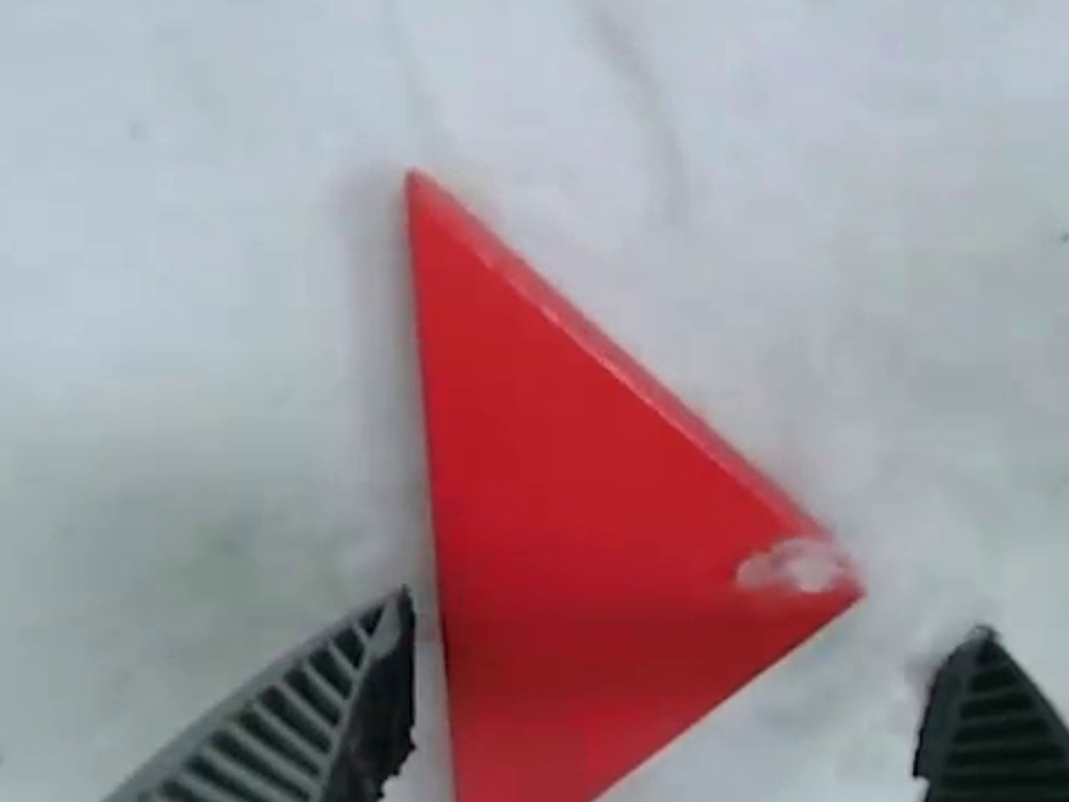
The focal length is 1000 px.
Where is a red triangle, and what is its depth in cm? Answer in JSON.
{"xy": [622, 566], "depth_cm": 11.0}
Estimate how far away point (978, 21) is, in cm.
9.1
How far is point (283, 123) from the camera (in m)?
0.093
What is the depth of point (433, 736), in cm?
13.3
